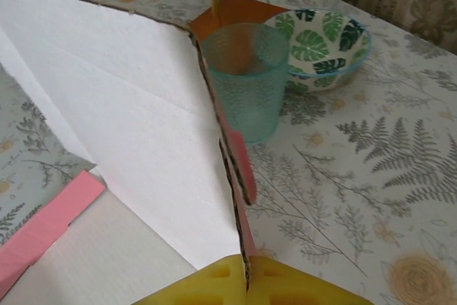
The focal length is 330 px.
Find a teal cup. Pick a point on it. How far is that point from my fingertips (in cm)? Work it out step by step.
Where the fingertips would meet: at (246, 273), depth ≈ 9.3 cm
Teal cup: at (246, 55), depth ≈ 32.2 cm
Forward = object depth - fingertip depth = 32.2 - 9.3 = 22.9 cm
Right of the fingertips ≈ 0.3 cm
Down from the fingertips ≈ -12.5 cm
Straight-line distance = √(forward² + right² + down²) = √(22.9² + 0.3² + (-12.5)²) = 26.1 cm
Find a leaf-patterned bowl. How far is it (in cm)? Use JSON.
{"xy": [329, 42], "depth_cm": 39.5}
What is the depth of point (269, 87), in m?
0.269
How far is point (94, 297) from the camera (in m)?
0.240
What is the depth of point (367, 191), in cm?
29.4
